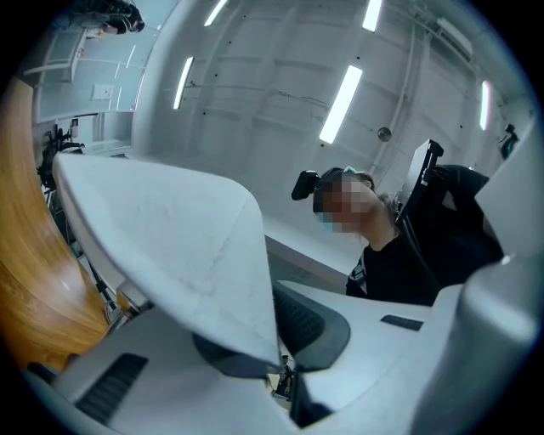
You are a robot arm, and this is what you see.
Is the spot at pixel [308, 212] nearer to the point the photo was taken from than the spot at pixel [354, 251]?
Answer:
no
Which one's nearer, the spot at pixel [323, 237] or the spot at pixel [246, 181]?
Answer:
the spot at pixel [323, 237]
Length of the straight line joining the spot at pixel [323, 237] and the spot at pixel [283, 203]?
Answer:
approx. 1.03 meters
